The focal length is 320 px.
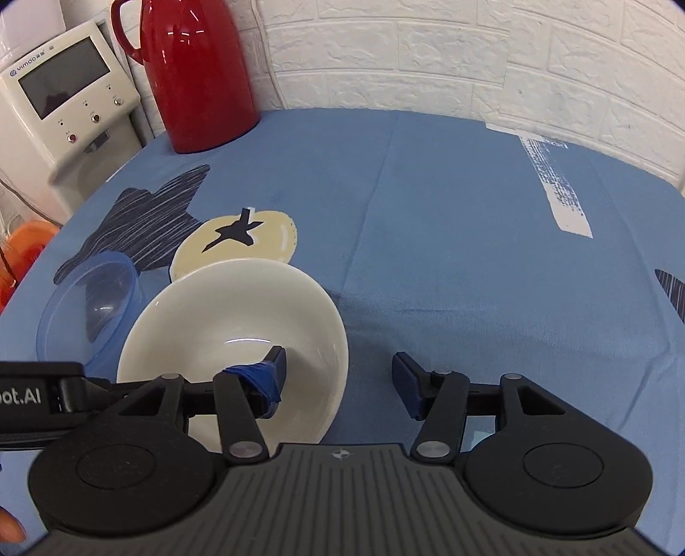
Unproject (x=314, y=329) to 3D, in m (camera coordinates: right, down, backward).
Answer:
(-0.012, 0.021, -0.134)

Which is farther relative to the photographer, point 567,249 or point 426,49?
point 426,49

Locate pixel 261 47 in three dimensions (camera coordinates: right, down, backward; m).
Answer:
(-0.117, -0.334, -0.361)

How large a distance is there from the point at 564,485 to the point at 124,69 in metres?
0.713

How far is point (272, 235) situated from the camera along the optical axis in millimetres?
249

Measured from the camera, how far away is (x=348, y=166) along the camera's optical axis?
1.001ft

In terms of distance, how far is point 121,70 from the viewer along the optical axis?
0.385 m

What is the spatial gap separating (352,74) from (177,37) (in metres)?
0.240

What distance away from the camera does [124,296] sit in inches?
8.83

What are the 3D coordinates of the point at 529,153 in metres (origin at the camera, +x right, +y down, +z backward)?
(0.220, -0.147, -0.308)

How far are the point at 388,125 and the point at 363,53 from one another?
0.110 meters

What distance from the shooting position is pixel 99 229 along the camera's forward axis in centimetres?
29.5

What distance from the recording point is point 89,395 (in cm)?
7.2

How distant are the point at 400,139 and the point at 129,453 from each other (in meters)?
0.361

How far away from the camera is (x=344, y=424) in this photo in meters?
0.152

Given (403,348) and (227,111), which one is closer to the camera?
(403,348)

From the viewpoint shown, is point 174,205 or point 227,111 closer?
point 174,205

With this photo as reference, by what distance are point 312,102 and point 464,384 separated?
451 mm

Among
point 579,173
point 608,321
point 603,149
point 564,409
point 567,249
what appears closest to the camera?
point 564,409

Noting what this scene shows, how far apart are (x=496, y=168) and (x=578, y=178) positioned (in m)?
0.108

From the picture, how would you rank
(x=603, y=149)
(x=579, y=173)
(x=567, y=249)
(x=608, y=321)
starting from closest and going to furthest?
(x=608, y=321)
(x=567, y=249)
(x=579, y=173)
(x=603, y=149)

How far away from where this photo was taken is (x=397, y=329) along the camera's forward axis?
18.7cm

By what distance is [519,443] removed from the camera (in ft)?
0.174
